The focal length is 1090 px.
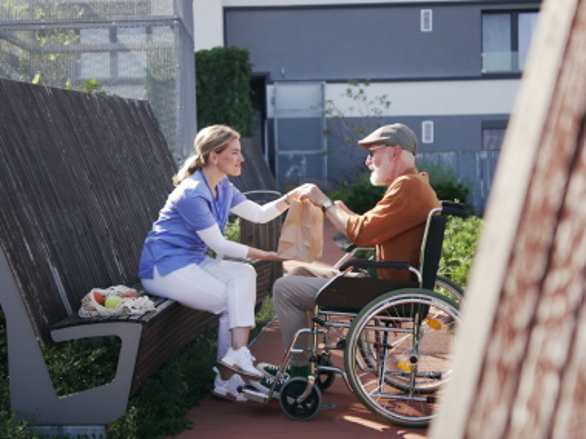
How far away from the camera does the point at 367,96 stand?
29083 mm

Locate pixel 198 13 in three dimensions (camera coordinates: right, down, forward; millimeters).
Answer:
(-2493, -5434, 28622)

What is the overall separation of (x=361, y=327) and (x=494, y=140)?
25302 mm

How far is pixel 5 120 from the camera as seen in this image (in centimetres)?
552

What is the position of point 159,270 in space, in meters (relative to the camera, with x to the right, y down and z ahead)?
(-0.73, 0.28, 5.93)

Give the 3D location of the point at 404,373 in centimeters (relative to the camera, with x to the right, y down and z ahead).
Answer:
(55, 76, 540)

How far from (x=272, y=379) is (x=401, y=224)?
108 cm

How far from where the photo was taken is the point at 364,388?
538 cm

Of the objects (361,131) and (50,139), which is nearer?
(50,139)

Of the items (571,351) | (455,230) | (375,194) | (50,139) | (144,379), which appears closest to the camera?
(571,351)

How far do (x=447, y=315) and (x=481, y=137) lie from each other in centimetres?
2500

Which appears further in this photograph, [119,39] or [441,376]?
[119,39]

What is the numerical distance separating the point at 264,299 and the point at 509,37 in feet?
71.7

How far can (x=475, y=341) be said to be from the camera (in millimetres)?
532

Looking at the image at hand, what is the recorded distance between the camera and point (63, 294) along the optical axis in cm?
539

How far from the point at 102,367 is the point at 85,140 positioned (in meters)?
1.80

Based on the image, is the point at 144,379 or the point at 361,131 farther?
the point at 361,131

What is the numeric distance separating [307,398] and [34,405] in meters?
1.37

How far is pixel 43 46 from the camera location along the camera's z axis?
12302 millimetres

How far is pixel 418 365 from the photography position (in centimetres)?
544

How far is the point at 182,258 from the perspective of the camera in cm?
595

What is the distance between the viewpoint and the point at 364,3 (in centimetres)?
2939

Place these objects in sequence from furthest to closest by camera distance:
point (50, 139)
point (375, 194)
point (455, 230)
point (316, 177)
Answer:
point (316, 177) > point (375, 194) > point (455, 230) > point (50, 139)
